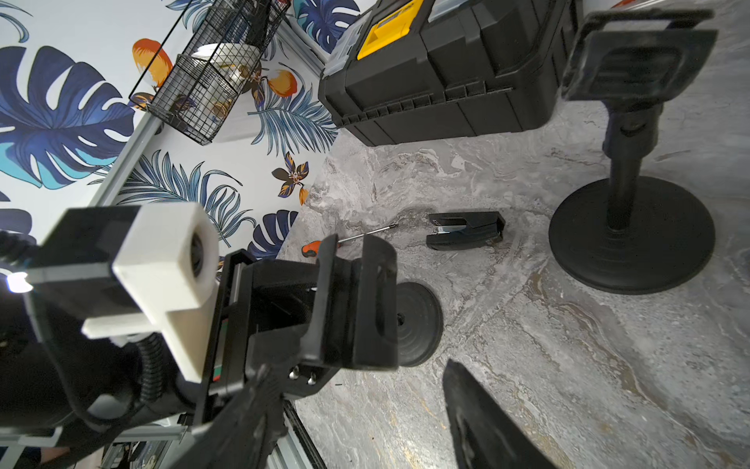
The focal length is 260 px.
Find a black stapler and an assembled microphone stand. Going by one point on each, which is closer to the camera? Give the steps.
Black stapler: pixel (467, 231), depth ~ 35.4 cm
Assembled microphone stand: pixel (629, 235), depth ~ 24.5 cm
Comparison: 24.5 < 35.4
Closer: assembled microphone stand
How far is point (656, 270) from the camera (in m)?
0.23
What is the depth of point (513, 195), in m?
0.36
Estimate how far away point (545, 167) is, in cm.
34.5
